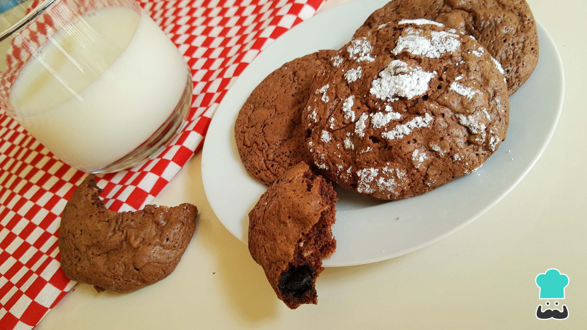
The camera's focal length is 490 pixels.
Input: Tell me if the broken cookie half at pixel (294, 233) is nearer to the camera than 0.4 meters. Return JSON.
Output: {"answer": true}
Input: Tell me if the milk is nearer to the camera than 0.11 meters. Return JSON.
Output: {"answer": false}
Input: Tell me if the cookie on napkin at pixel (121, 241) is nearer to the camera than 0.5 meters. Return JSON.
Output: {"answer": true}
